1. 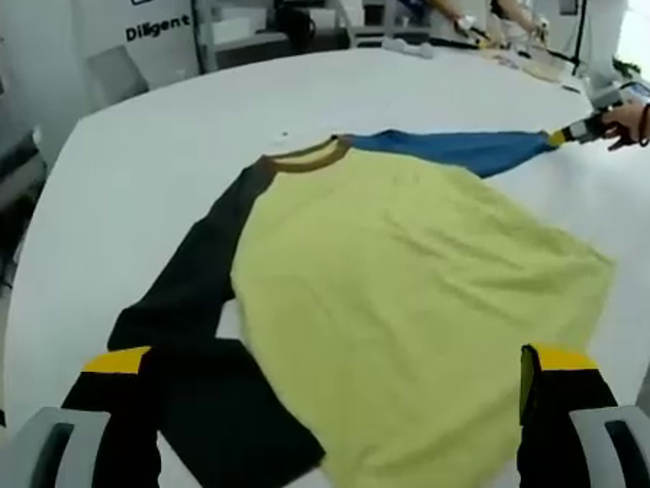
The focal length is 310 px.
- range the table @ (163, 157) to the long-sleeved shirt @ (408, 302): 43.9 cm
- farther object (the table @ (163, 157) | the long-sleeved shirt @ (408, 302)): the table
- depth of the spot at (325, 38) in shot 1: 196.2 cm
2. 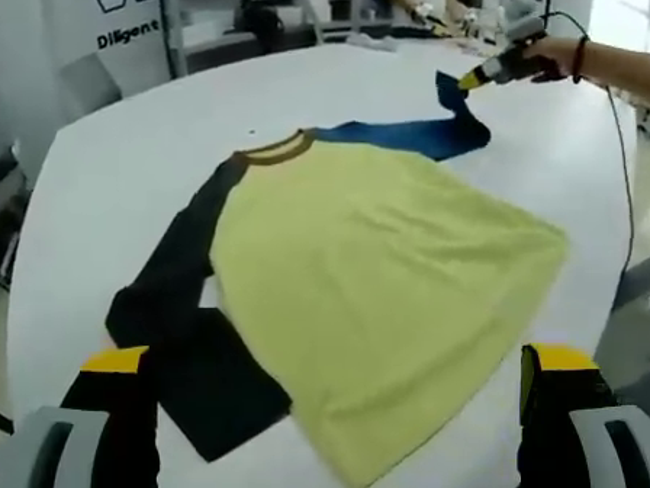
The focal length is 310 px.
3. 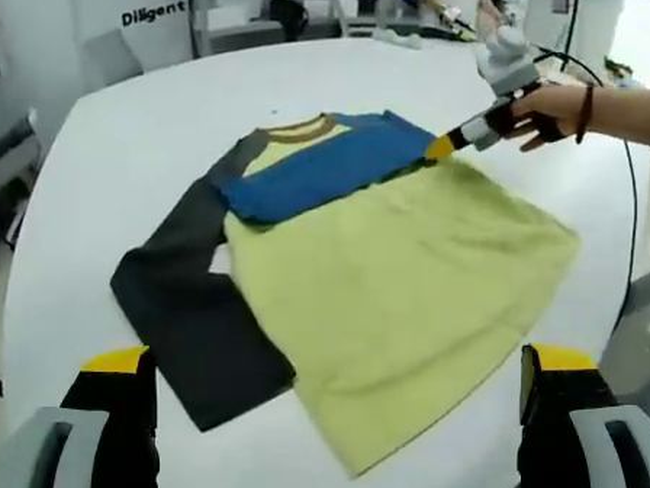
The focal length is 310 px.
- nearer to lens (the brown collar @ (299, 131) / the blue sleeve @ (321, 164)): the blue sleeve
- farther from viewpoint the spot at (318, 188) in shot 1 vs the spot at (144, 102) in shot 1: the spot at (144, 102) in shot 1
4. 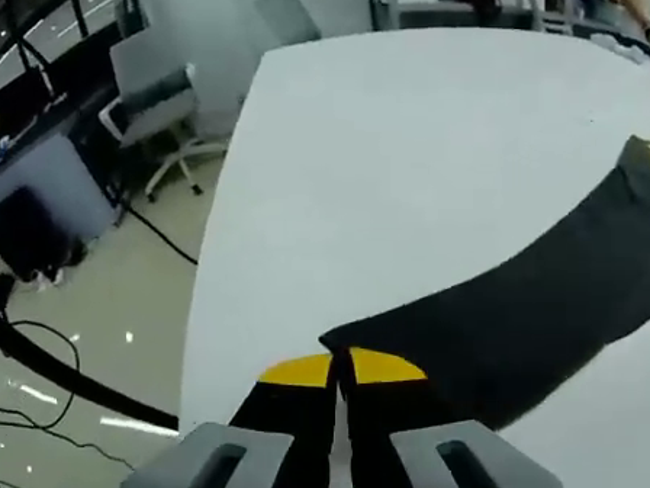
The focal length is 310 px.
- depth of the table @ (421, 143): 29.3 cm
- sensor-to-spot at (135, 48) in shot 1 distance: 170.9 cm
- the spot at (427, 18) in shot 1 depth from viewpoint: 266.6 cm
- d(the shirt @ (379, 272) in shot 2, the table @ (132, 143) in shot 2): 56.1 cm
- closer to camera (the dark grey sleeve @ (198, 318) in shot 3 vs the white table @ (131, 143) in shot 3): the dark grey sleeve
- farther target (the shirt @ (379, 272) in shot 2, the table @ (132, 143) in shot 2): the table
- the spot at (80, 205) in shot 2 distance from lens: 39.1 cm
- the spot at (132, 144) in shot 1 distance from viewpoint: 50.1 cm
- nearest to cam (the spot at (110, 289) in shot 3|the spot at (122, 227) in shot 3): the spot at (110, 289) in shot 3
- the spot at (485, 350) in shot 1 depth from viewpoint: 21.4 cm
